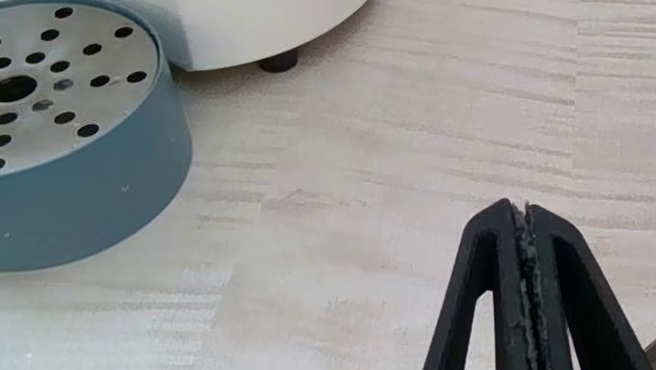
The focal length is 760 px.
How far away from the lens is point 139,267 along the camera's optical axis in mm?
319

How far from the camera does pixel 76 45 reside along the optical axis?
1.151 feet

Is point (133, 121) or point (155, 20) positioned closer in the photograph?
point (133, 121)

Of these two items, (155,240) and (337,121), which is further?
(337,121)

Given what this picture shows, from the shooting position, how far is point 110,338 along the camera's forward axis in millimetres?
293

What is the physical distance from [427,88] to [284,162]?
0.09 meters

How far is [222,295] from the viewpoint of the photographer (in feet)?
0.99

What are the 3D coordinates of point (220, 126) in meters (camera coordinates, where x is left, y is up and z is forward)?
(0.050, 0.027, 0.379)

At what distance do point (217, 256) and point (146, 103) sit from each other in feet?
0.22

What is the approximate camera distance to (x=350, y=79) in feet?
1.30

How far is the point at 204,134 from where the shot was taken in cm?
37.5

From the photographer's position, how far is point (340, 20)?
40.1 centimetres

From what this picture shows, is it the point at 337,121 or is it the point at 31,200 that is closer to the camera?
the point at 31,200

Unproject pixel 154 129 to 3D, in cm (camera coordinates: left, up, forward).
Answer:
(6.9, 2.1, 32.6)

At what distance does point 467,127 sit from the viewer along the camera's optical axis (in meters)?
0.36

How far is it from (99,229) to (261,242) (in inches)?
2.50

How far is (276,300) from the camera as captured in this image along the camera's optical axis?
0.979 ft

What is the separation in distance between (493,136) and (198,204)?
137 millimetres

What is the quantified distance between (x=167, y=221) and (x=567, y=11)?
249 mm

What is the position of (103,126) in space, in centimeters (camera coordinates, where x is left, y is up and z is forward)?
(8.3, 2.1, 30.7)

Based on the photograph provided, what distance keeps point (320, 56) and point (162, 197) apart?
0.12m
